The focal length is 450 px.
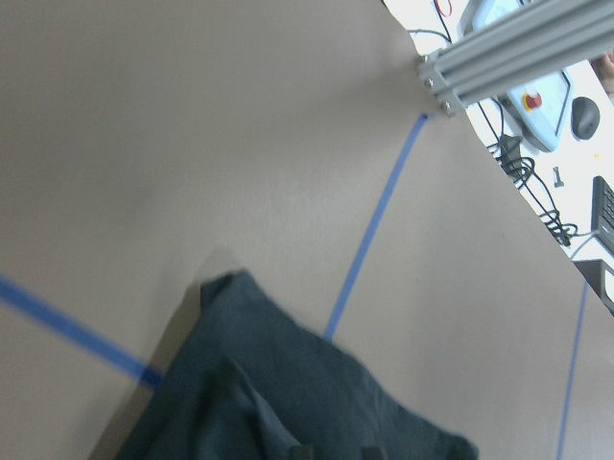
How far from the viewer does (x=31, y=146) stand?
246 millimetres

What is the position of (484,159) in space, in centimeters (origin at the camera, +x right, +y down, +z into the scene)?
(20.8, -8.6, 52.6)

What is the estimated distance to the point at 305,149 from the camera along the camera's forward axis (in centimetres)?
36.2

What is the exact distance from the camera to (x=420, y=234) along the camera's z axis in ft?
1.425

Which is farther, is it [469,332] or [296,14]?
[469,332]

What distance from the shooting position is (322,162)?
0.370 m

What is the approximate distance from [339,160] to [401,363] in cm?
18.6

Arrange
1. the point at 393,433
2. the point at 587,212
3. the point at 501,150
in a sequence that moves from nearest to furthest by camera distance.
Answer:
the point at 393,433
the point at 501,150
the point at 587,212

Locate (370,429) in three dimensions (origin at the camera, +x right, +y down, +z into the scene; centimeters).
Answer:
(5.1, 15.9, 35.8)

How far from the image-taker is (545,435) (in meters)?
0.525

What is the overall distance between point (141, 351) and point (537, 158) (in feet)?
2.659

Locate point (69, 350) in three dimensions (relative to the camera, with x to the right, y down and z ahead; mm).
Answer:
(-129, 64, 242)

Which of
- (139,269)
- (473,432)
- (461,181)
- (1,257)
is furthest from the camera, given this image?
(461,181)

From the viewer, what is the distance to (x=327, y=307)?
35.4 cm

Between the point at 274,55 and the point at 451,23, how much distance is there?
49.0cm

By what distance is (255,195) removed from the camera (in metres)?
0.328

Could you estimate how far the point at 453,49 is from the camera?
438mm

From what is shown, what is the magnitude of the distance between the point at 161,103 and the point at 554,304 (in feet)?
1.778

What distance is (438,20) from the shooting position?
70.4 centimetres

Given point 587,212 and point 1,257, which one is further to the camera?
point 587,212

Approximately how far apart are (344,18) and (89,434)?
38.5 centimetres

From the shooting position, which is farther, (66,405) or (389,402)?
(389,402)

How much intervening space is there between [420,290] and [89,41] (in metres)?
0.332
